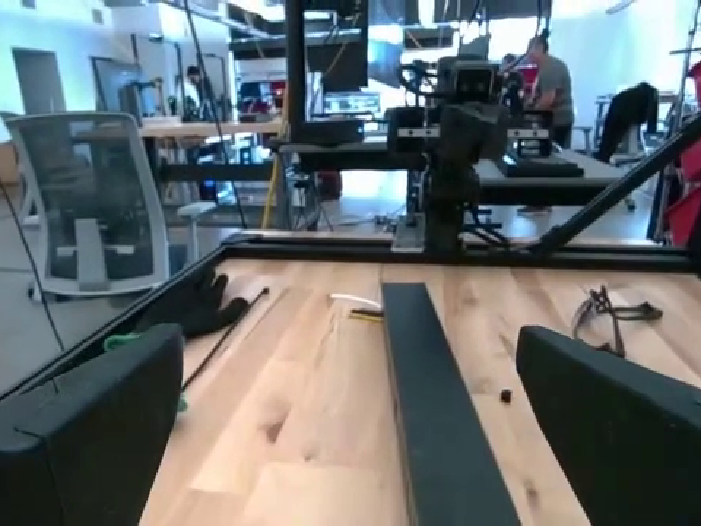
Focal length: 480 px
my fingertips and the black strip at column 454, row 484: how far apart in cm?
19
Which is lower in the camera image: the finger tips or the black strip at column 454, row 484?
the black strip at column 454, row 484
